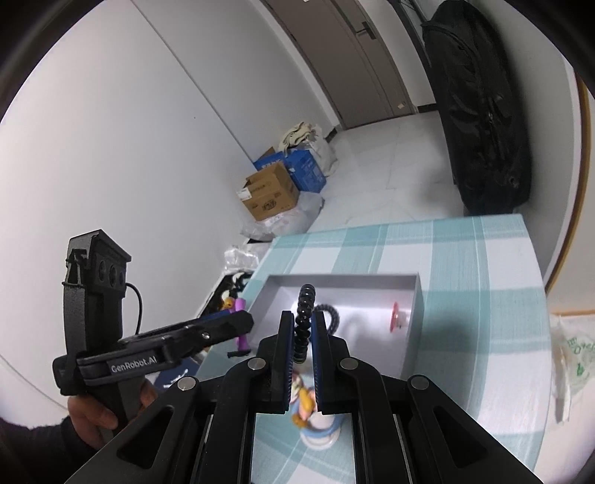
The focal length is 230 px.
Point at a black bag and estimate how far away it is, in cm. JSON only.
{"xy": [484, 180], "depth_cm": 31.0}
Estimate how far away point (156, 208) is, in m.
0.90
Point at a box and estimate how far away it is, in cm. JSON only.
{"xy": [269, 192], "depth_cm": 115.3}
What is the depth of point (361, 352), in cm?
21.9
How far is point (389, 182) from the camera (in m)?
1.18
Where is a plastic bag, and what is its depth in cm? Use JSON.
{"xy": [296, 220], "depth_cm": 116.2}
